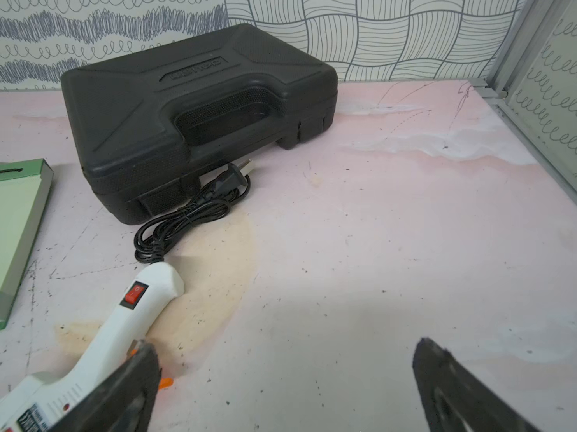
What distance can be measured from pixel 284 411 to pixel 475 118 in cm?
34.0

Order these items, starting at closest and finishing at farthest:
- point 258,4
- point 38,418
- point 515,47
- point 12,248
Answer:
point 38,418
point 12,248
point 258,4
point 515,47

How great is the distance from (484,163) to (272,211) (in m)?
0.212

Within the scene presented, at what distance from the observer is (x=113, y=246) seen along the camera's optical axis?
210 mm

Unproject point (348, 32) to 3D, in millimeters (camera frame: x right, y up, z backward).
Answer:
(82, 235, -351)

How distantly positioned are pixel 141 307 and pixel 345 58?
382 millimetres

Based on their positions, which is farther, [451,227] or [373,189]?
[373,189]

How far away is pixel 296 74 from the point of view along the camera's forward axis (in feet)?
0.783

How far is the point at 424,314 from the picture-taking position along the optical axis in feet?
0.568

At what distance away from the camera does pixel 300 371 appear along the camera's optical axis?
155mm

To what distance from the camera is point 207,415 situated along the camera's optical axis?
0.144m

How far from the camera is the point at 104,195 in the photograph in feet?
0.611

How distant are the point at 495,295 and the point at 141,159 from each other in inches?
10.17

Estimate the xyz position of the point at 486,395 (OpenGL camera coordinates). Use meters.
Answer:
(0.051, -0.043, -0.070)

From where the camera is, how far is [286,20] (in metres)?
0.341

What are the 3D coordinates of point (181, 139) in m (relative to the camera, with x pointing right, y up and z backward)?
(-0.081, 0.054, -0.194)

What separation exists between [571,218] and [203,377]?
298 mm

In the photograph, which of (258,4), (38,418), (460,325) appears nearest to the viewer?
(38,418)

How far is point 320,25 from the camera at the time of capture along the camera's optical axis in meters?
0.345

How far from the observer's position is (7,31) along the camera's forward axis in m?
0.350

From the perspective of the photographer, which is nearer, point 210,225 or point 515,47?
point 210,225

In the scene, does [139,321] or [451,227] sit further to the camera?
[451,227]

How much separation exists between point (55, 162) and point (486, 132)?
470 millimetres
